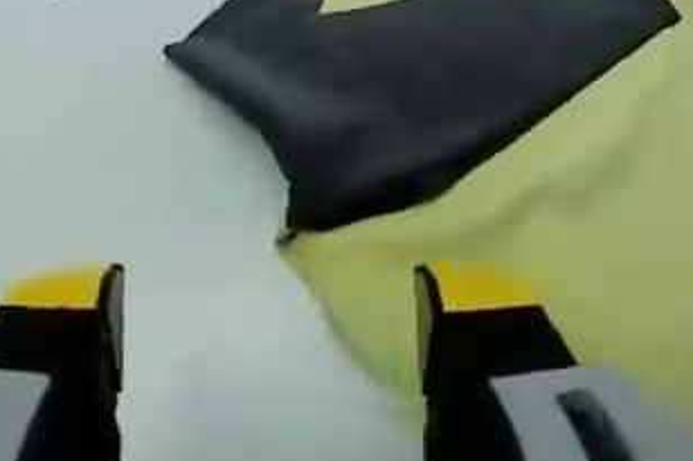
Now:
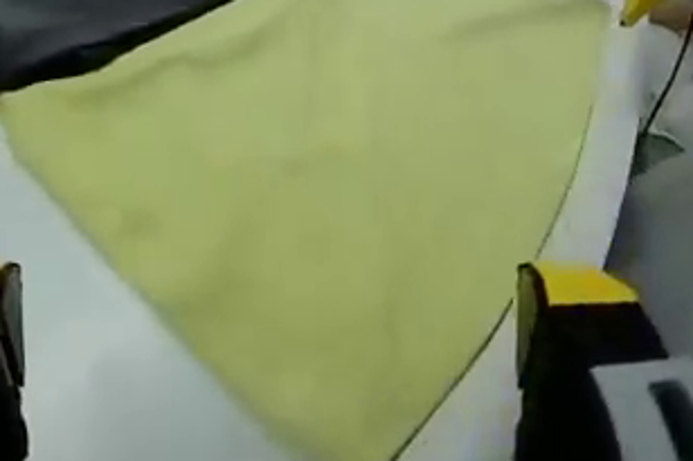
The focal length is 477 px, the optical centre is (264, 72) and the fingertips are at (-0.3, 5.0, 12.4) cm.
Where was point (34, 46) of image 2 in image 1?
[351, 160]
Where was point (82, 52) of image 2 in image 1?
[418, 178]
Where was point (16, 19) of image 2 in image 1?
[296, 100]
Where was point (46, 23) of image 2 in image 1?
[346, 116]
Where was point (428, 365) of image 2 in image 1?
out of view
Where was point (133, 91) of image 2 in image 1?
[500, 238]
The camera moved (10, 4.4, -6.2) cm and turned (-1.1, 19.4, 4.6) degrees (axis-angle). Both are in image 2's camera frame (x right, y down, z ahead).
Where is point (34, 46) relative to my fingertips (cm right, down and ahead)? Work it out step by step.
In image 1: (351, 160)
Lens distortion: too large to triangulate
Estimated depth ≈ 24.5 cm
Right of the camera ≈ -12.9 cm
Down from the camera ≈ -1.5 cm
From the fingertips = (right, down, depth) - fingertips = (-12.9, -1.5, 24.5) - (-0.3, 5.0, 12.4) = (-12.6, -6.5, 12.1) cm
Is that point where the fingertips would close? no
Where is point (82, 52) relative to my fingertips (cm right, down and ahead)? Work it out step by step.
In image 1: (418, 178)
Lens distortion: too large to triangulate
Estimated depth ≈ 24.4 cm
Right of the camera ≈ -9.9 cm
Down from the camera ≈ -1.0 cm
From the fingertips = (right, down, depth) - fingertips = (-9.9, -1.0, 24.4) - (-0.3, 5.0, 12.4) = (-9.6, -6.0, 12.0) cm
Is that point where the fingertips would close? no
